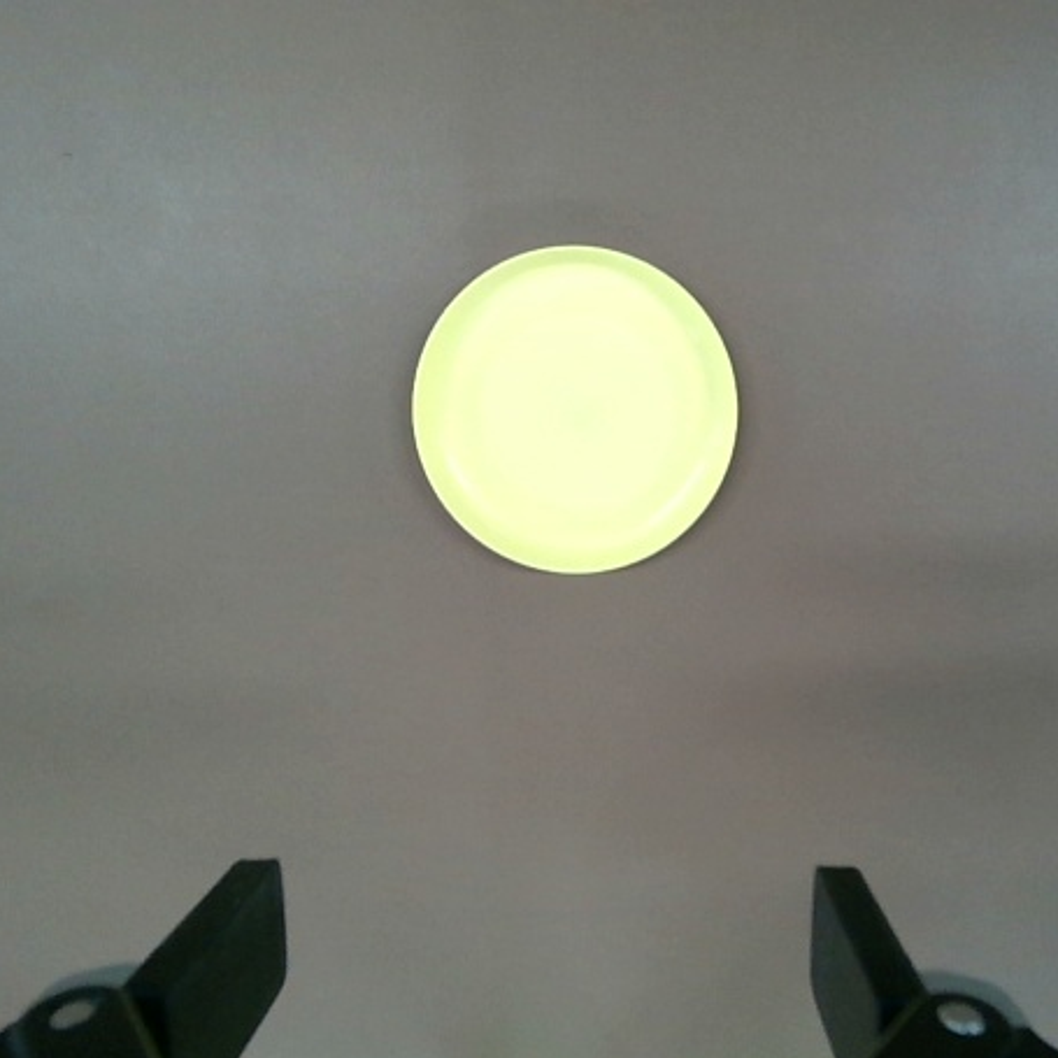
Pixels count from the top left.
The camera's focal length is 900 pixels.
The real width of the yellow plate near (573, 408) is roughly 19 cm.
